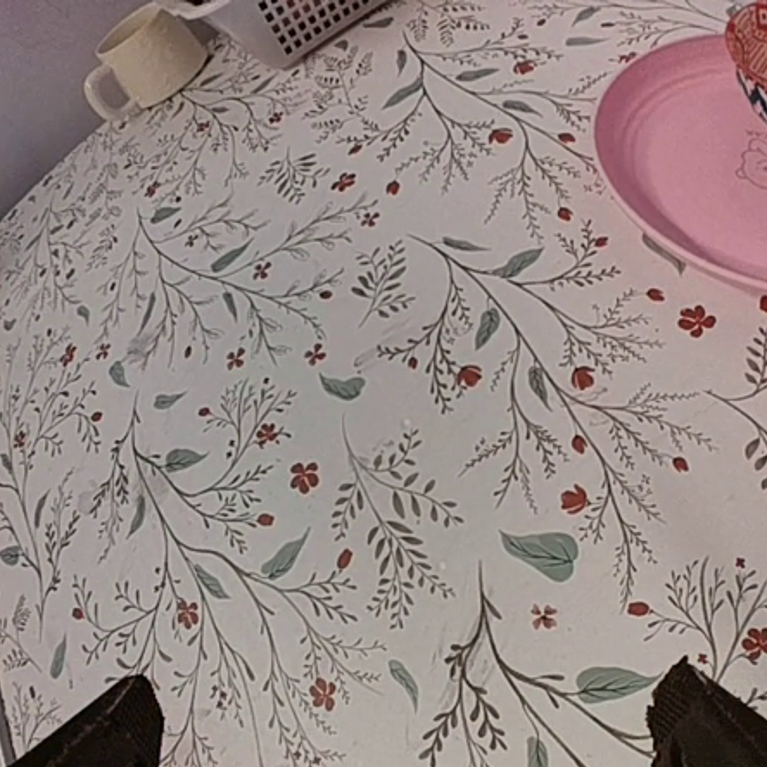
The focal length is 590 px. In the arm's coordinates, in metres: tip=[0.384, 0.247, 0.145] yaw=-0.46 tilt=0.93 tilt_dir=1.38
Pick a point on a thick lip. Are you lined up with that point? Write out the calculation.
Thick lip: at (745, 69)
Going straight down, the gripper lands at: (526, 685)
Offset right in the image ≈ 0.152 m
Offset up in the image ≈ 0.246 m
Image right, in the arm's axes = (cos(yaw), sin(yaw)) = (cos(-0.46), sin(-0.46)) = (0.896, -0.444)
Image up, in the arm's axes = (-sin(yaw), cos(yaw)) = (0.444, 0.896)
Move = offset right × image right + offset up × image up = 0.152 × (0.896, -0.444) + 0.246 × (0.444, 0.896) = (0.245, 0.153) m
Target = tip + move = (0.384, 0.247) + (0.245, 0.153) = (0.629, 0.400) m
Distance to move = √(0.245² + 0.153²) = 0.289 m
Lined up (within 0.02 m)? 0.289 ≥ 0.02, so no
